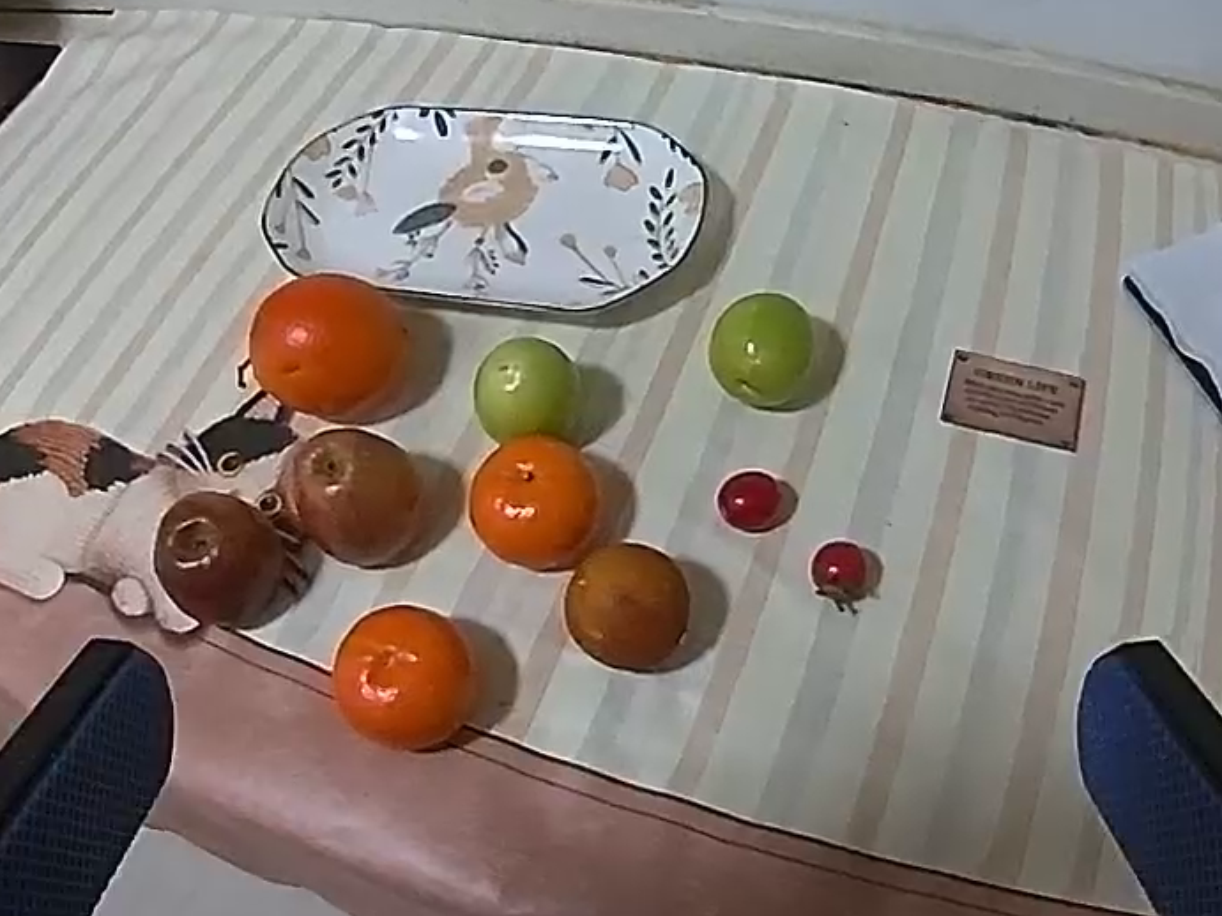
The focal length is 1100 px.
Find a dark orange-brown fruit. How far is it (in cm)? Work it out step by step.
Pixel: (626, 603)
Edges: (565, 591), (690, 622)
Apparent size = sqrt((690 - 565)^2 + (622 - 591)^2) = 129 px
Actual size ≈ 5.5 cm
Distance from the camera = focal length * actual size / apparent size = 1100 * 5.5 / 129 = 46.9 cm
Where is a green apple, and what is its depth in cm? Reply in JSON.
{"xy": [526, 388], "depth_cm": 52.4}
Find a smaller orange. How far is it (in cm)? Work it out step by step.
Pixel: (531, 497)
Edges: (467, 503), (607, 503)
Apparent size = 607 - 467 = 140 px
Actual size ≈ 6.5 cm
Distance from the camera = focal length * actual size / apparent size = 1100 * 6.5 / 140 = 51.1 cm
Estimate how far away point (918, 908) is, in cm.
39.7
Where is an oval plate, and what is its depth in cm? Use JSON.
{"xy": [483, 206], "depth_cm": 67.1}
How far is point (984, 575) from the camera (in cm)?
49.0
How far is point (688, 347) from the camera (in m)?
0.594
